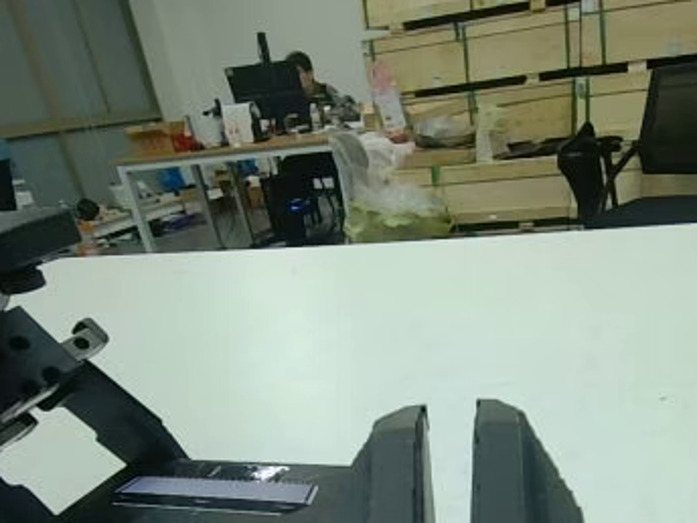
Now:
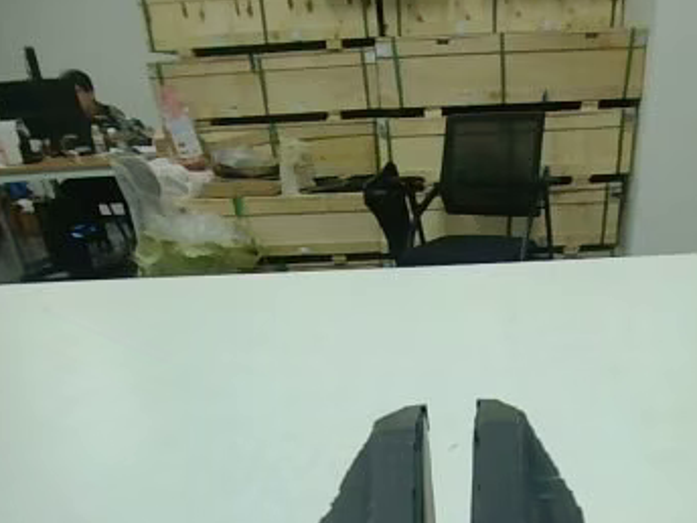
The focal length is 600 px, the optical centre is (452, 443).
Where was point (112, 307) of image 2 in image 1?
[344, 266]
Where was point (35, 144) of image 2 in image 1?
[264, 124]
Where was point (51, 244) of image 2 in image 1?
[274, 216]
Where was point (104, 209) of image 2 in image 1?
[317, 183]
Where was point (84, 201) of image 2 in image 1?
[300, 176]
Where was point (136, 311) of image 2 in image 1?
[364, 269]
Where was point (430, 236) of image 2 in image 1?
[623, 198]
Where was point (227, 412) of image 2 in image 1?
[449, 356]
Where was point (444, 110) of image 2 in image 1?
[650, 63]
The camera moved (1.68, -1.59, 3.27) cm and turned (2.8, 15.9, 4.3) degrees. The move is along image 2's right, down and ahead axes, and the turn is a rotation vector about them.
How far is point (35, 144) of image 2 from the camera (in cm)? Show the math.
In image 1: (264, 124)
Lens distortion: small
Without the rotation = (264, 124) rotated by (-2.8, -15.9, -4.3) degrees = (39, 141)
Disparity in x = 39 − 35 = 4 px, too small to triangulate
Depth by eye ≈ 331.6 cm
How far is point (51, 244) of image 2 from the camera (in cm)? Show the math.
In image 1: (274, 216)
Lens distortion: small
Without the rotation = (274, 216) rotated by (-2.8, -15.9, -4.3) degrees = (58, 243)
Disparity in x = 58 − 51 = 7 px, too small to triangulate
Depth by eye ≈ 342.9 cm
